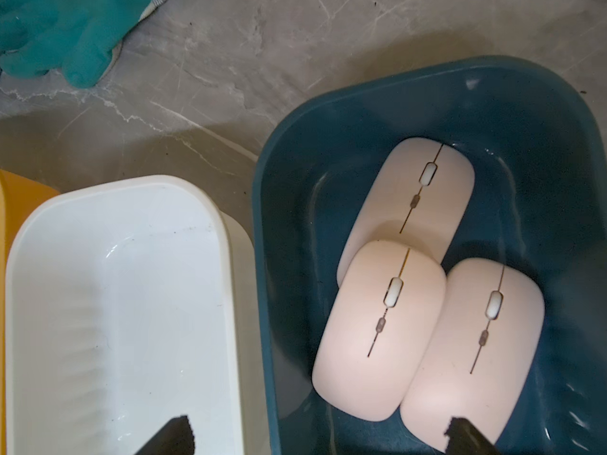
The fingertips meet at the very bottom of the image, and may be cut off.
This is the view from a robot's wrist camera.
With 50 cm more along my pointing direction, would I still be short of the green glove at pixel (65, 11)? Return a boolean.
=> false
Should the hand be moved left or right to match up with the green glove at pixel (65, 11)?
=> left
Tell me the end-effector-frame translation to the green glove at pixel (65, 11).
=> 21.2 cm left; 13.7 cm up; 26.7 cm forward
